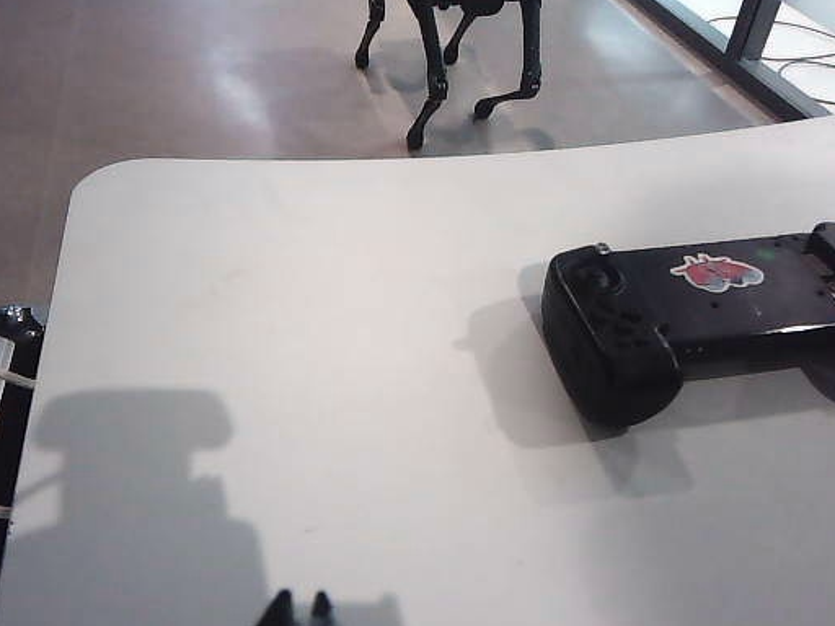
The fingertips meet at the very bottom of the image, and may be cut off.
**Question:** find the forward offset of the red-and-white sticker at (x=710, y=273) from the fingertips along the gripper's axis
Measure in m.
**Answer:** 0.320 m.

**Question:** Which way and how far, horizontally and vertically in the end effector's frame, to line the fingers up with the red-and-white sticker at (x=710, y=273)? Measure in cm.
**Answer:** 19.8 cm right, 10.0 cm down.

